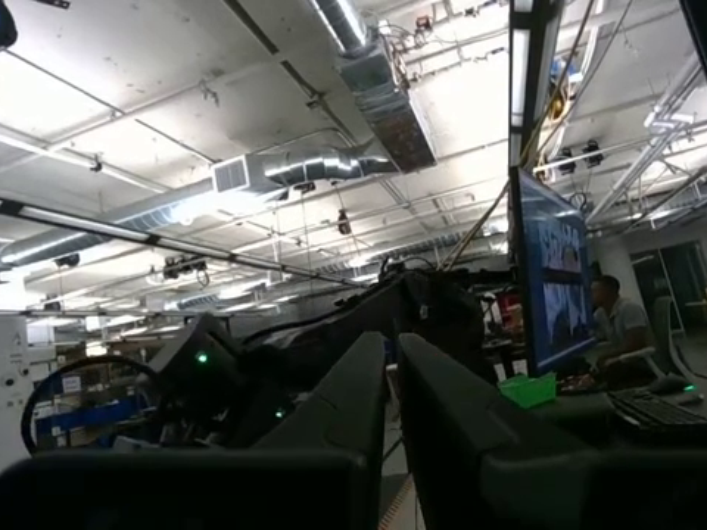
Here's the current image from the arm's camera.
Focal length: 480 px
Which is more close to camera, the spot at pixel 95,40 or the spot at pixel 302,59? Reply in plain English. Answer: That would be the spot at pixel 95,40.
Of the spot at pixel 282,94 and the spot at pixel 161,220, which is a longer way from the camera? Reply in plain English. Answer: It's the spot at pixel 161,220.
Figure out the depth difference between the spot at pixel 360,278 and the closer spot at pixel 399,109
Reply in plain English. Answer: Approximately 2.4 meters.
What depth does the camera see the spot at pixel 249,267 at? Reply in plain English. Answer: 5.1 meters, roughly.
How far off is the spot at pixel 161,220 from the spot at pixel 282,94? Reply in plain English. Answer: Estimated: 1.4 meters.
